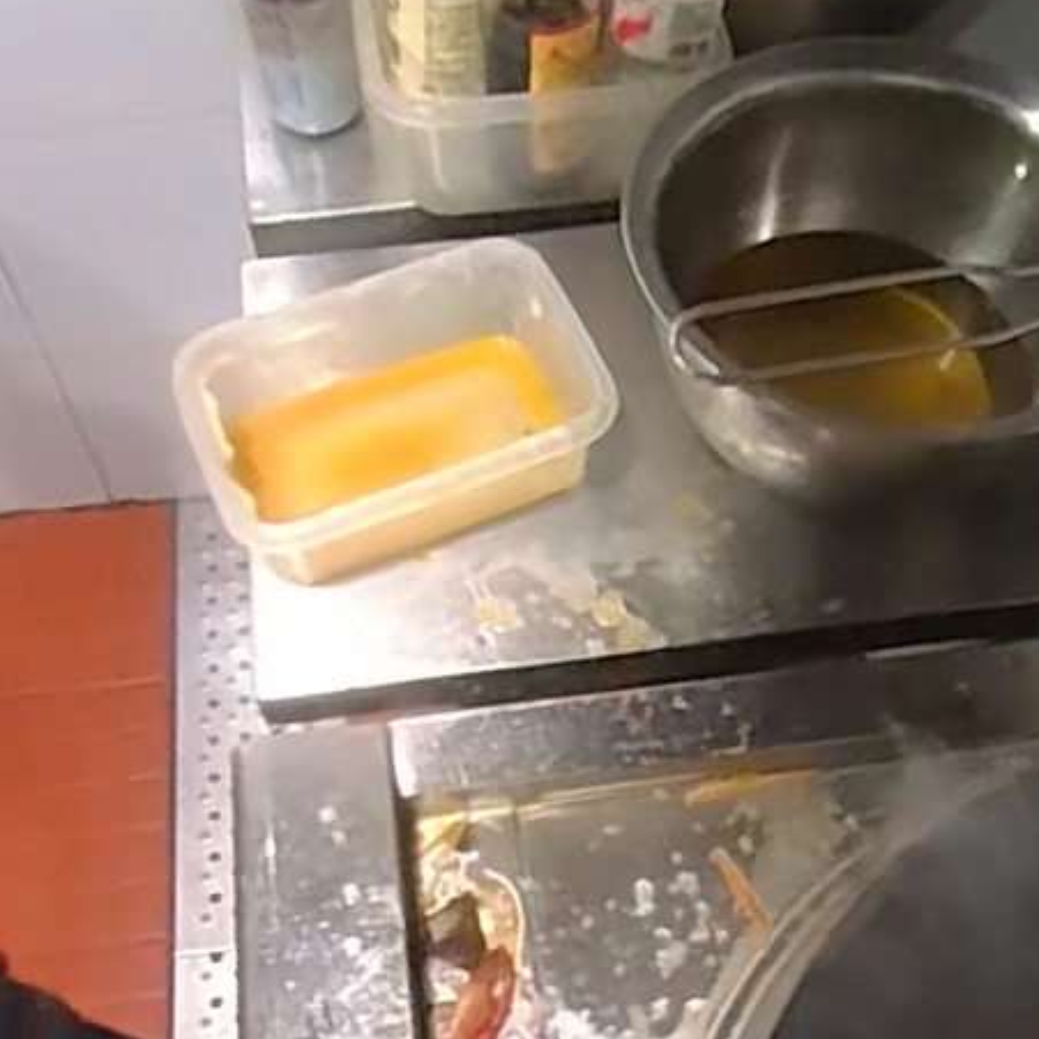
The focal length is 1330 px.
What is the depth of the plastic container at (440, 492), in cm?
71.6
